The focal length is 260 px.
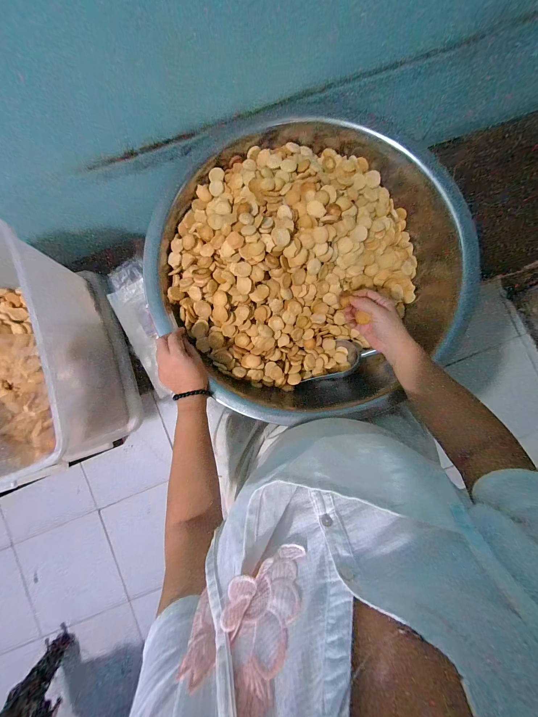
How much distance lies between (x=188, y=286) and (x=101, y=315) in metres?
0.297

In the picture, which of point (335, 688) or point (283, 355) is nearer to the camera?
point (335, 688)

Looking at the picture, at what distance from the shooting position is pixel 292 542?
237 mm

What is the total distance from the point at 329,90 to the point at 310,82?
0.154 feet

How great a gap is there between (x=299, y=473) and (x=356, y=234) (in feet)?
1.639

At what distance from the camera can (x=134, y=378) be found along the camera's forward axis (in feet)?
2.291

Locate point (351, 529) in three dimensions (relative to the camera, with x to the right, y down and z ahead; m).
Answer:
(0.071, 0.147, 0.223)

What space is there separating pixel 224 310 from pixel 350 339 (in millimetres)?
319

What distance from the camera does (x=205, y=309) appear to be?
55.3 centimetres

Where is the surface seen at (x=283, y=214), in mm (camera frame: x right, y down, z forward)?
(29, -288, 521)

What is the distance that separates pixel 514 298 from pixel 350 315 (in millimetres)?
246

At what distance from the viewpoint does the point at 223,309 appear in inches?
22.08

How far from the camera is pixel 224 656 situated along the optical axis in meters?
0.179

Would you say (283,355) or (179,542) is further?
(283,355)

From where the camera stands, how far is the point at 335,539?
0.219 m

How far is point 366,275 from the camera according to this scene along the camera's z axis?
0.592 meters

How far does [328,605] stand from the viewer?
184 mm

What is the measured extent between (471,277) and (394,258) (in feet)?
0.518

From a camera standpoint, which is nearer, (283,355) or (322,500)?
(322,500)

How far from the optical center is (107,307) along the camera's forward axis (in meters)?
0.683

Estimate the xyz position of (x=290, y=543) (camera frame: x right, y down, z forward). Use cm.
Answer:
(2.0, 16.8, 23.5)

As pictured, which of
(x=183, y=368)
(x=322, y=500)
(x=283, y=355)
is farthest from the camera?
(x=283, y=355)

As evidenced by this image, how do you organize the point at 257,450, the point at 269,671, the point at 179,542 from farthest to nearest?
the point at 257,450, the point at 179,542, the point at 269,671
